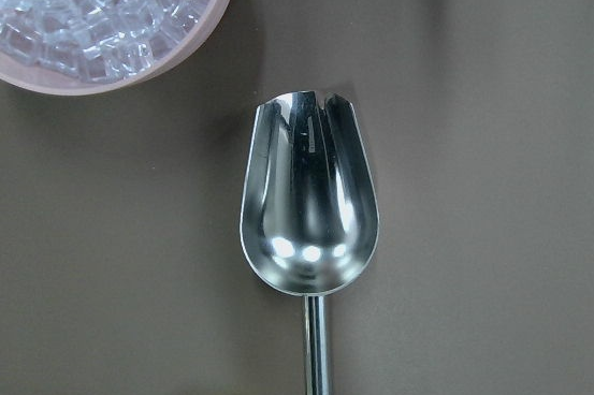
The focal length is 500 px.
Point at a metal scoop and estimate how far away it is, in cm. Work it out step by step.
Pixel: (308, 208)
Edges: (249, 262), (367, 262)
Size in the image = 367 - 249 = 118 px
Actual size ~ 8.1 cm
Distance from the camera = focal length * actual size / size in the image = 500 * 8.1 / 118 = 34.3 cm
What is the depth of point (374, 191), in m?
0.350
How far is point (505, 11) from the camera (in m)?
0.364
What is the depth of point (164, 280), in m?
0.394
